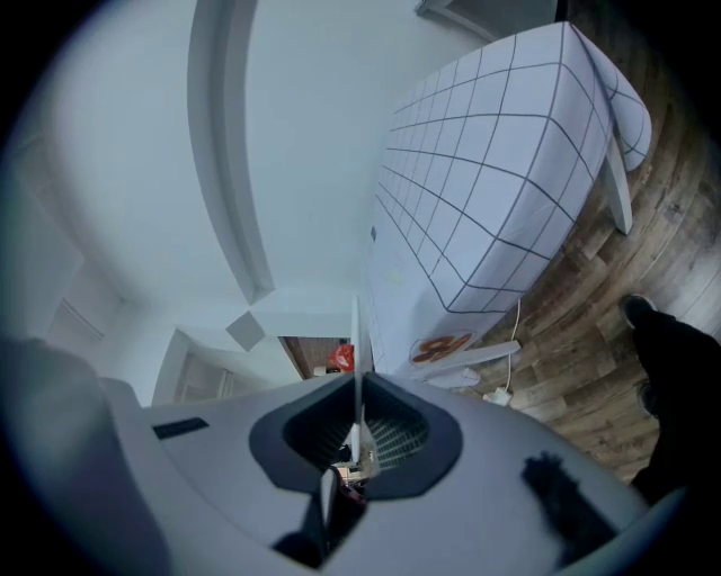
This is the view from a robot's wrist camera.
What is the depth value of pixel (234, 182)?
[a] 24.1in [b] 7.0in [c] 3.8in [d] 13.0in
[a] 24.1in
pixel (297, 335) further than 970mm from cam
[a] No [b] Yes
[b] Yes
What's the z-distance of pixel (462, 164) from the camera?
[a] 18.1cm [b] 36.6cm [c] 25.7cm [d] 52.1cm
[a] 18.1cm
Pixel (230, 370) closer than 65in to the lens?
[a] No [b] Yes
[a] No
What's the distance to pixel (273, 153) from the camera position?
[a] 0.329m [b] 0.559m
[b] 0.559m
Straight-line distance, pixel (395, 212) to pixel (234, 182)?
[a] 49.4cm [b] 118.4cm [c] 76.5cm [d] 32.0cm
[c] 76.5cm
